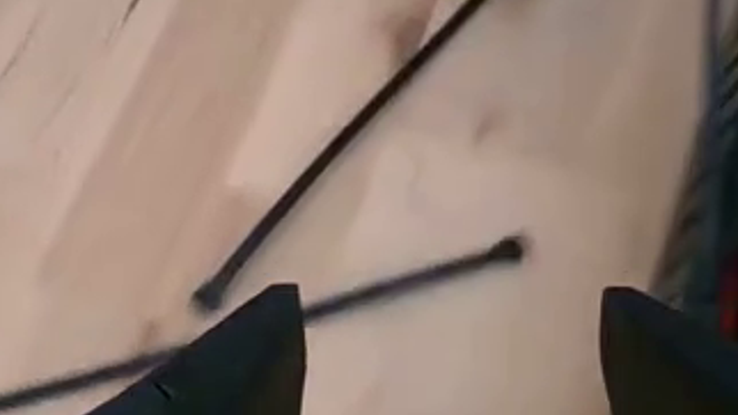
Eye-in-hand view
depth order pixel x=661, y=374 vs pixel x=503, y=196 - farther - pixel x=503, y=196
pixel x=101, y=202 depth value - 0.238 meters
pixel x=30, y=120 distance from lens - 0.248 meters
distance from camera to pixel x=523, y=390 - 0.217 meters
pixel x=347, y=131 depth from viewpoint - 0.243 meters
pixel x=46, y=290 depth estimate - 0.229 meters
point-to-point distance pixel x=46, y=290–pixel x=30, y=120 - 0.059 meters
